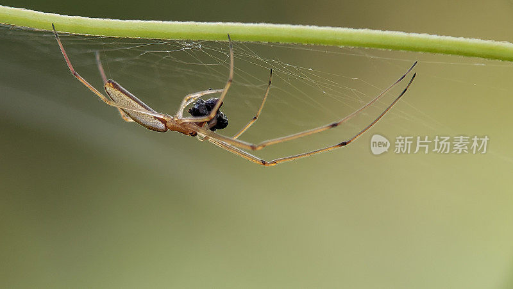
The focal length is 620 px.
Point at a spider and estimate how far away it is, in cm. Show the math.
Pixel: (213, 116)
Opposite edges: (70, 70), (365, 131)
Size in pixels = sqrt((365 - 70)^2 + (131 - 70)^2) = 301 px
Actual size ≈ 2.4 cm
Depth = focal length * actual size / size in pixels = 620 * 2.4 / 301 = 4.9 cm
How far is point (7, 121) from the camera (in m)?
0.073
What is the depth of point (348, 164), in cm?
7.3
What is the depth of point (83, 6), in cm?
6.5
